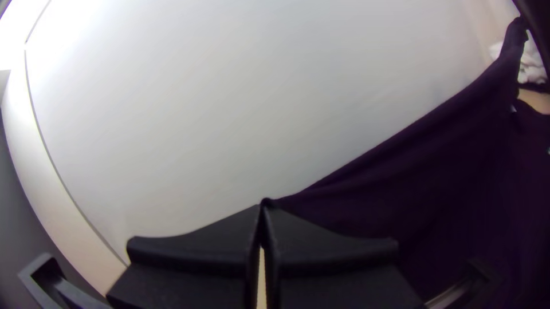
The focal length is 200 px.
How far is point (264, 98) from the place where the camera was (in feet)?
1.322

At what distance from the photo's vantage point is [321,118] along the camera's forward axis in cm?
42.1

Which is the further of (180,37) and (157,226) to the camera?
(157,226)

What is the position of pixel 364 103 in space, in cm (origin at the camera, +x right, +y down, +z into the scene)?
(24.8, -13.1, 41.5)

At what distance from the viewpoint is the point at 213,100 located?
0.399 m

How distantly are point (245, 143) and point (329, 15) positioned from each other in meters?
0.366

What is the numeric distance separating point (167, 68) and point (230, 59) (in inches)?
5.67

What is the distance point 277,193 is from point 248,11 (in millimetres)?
426

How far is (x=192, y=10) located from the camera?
0.334 meters

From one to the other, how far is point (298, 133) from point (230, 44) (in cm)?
24.6

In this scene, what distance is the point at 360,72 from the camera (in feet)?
1.293

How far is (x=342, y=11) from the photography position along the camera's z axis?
1.137 feet

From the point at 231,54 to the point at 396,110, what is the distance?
434 millimetres

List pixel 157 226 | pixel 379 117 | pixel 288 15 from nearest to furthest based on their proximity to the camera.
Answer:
pixel 288 15 < pixel 379 117 < pixel 157 226

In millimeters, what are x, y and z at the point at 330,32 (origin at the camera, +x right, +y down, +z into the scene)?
(157, -286, 365)

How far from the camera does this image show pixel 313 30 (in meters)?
0.363

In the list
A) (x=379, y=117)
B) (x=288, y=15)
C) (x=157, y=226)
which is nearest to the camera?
(x=288, y=15)

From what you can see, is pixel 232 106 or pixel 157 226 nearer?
pixel 232 106

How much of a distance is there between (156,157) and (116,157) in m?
0.133

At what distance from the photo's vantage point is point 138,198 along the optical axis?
457 millimetres

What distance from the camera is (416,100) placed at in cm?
41.6

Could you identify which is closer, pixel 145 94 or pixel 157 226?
pixel 145 94

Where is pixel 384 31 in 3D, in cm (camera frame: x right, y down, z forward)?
(32.1, -33.1, 36.1)
